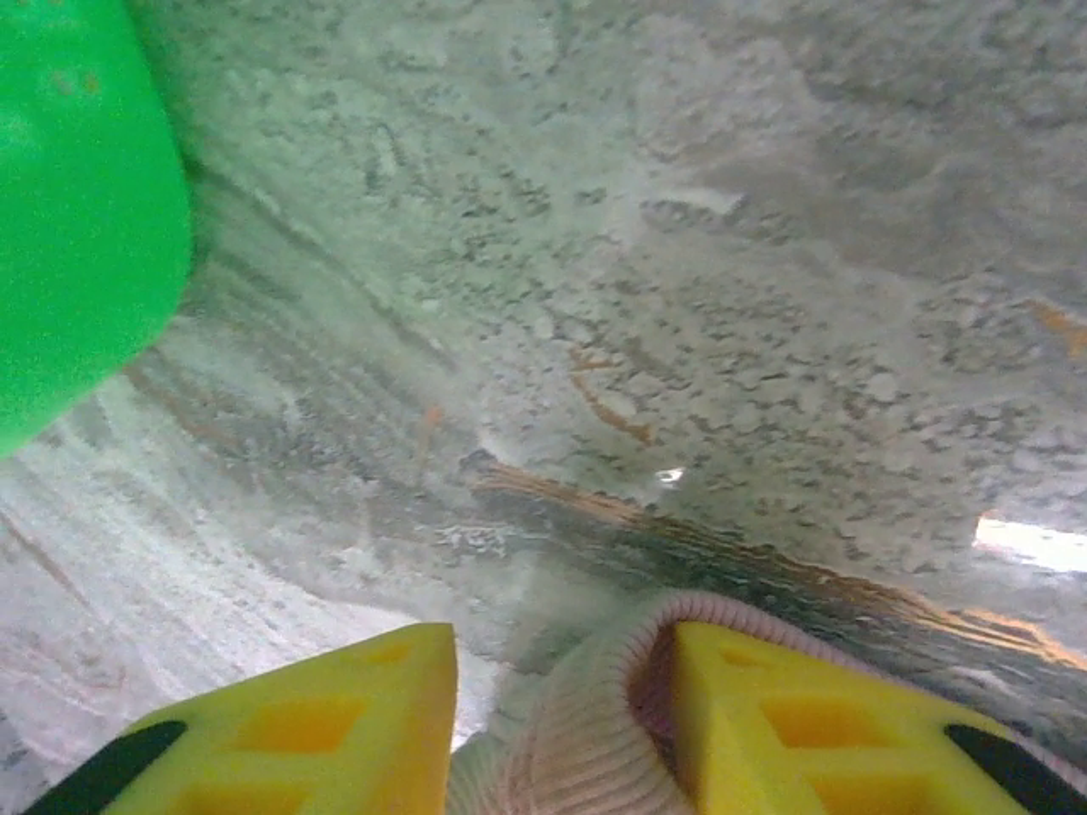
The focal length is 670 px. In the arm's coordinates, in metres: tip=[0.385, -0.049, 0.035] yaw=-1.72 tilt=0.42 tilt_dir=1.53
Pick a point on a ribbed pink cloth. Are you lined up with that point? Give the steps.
Ribbed pink cloth: pixel (586, 751)
Spot straight below the gripper: (561, 659)
Offset right in the picture ≈ 0.008 m
Offset up in the picture ≈ -0.002 m
Picture right, in the arm's axes = (cos(yaw), sin(yaw)) = (cos(-1.72), sin(-1.72)) = (-0.149, -0.989)
Picture up, in the arm's axes = (-sin(yaw), cos(yaw)) = (0.989, -0.149)
Move = offset right × picture right + offset up × picture up = 0.008 × (-0.149, -0.989) + (-0.002) × (0.989, -0.149) = (-0.003, -0.008) m
Goal = tip + move = (0.385, -0.049) + (-0.003, -0.008) = (0.382, -0.057) m
Distance to move = √((-0.003)² + (-0.008)²) = 0.009 m
Lined up (within 0.02 m)? 0.009 < 0.02, so yes
